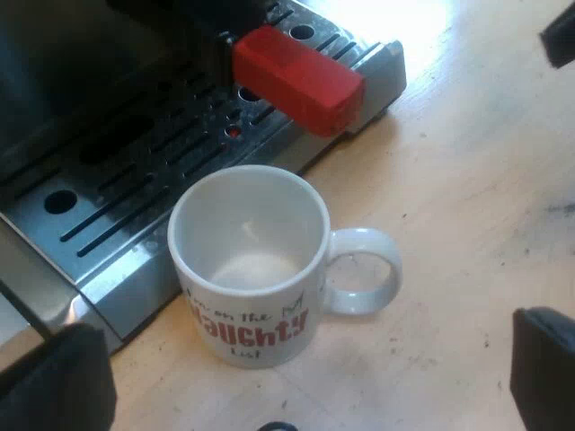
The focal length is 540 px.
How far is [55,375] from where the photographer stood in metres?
0.098

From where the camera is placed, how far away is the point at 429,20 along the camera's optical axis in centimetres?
52.9

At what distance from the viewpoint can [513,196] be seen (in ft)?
1.319

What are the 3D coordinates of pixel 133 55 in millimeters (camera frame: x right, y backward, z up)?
(-113, -385, 122)

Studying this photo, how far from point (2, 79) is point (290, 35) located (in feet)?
0.677

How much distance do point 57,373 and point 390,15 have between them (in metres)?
0.511

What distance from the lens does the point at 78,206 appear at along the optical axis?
323 millimetres

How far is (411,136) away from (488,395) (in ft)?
0.691

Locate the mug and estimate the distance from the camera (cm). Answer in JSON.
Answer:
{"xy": [247, 269], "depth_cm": 35.3}

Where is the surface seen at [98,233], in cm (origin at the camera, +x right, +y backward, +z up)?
(-11.2, -31.2, -0.2)

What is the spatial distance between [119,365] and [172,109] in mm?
171

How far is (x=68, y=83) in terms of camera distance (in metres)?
0.356

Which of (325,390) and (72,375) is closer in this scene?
(72,375)

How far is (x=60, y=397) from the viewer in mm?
100

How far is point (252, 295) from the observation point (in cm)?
25.2

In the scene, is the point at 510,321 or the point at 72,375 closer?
the point at 72,375

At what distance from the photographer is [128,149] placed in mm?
350

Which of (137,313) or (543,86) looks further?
(543,86)

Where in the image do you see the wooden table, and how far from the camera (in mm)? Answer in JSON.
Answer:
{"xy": [467, 180], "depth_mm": 411}
